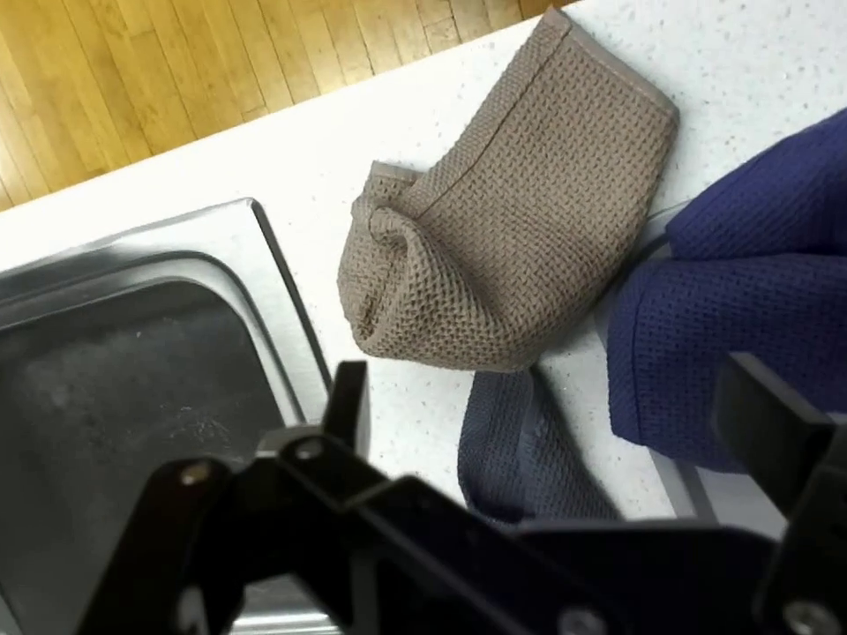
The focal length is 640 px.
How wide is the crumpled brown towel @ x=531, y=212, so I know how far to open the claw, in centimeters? 11.8 centimeters
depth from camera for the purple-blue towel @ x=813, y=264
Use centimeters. 27.1 centimeters
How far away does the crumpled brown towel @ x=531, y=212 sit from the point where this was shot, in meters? 0.347 meters
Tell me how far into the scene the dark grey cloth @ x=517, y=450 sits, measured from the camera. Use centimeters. 39.9 centimeters
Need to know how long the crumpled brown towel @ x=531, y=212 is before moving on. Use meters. 0.195 meters
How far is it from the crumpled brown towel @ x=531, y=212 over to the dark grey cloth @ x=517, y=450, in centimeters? 14.9 centimeters
